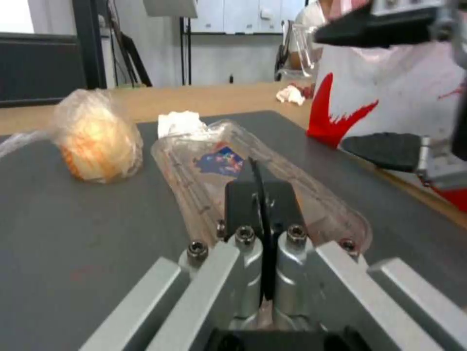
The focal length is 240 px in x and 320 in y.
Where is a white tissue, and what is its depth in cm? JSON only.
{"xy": [291, 94], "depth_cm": 60.9}
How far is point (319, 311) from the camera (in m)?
0.084
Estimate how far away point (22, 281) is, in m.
0.156
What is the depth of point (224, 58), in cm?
295.8
